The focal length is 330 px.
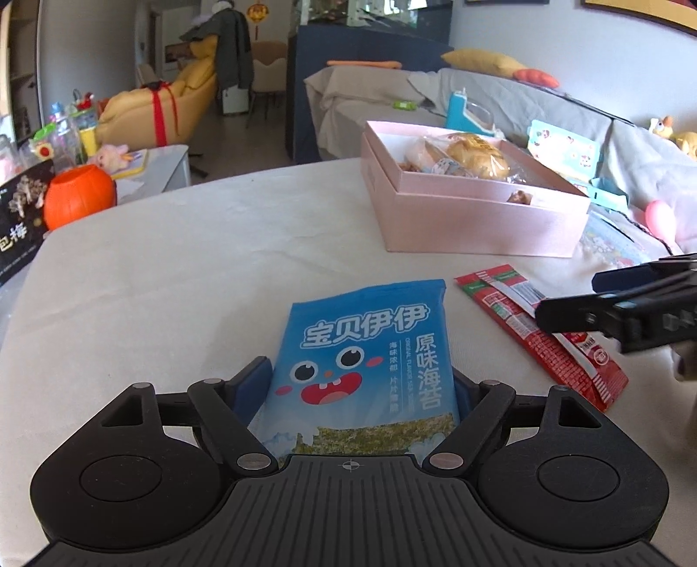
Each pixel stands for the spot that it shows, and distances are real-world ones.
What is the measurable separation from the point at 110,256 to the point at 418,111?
149.2cm

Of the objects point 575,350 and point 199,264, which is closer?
point 575,350

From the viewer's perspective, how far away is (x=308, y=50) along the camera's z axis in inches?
56.83

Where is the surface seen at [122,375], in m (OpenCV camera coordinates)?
(-0.126, 0.049, 0.145)

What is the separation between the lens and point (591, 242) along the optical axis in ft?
1.595

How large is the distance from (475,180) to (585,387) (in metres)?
0.163

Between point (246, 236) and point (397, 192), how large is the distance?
5.03 inches

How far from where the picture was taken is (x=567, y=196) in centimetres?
23.3

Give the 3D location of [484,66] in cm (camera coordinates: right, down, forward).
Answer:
(63.3, -104.3, 118.1)

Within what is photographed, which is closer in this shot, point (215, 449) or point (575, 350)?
point (215, 449)

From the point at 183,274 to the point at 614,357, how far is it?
31.8 centimetres

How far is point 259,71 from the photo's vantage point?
2.392 meters

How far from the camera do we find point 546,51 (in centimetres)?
102.6

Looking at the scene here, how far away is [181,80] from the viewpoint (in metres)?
1.381

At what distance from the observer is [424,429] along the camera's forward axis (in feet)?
0.339

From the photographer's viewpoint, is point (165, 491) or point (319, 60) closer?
point (165, 491)

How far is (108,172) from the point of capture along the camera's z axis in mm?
687

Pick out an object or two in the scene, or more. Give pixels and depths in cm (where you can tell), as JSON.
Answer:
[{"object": "red packets", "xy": [532, 328]}, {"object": "blue seaweed snack packet", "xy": [365, 350], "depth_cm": 13.7}, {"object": "open pink box", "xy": [469, 209], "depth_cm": 23.3}, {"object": "teal box", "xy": [469, 113], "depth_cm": 92.0}, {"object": "orange pumpkin pot", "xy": [77, 196], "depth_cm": 38.0}, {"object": "black bag", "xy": [18, 226]}]
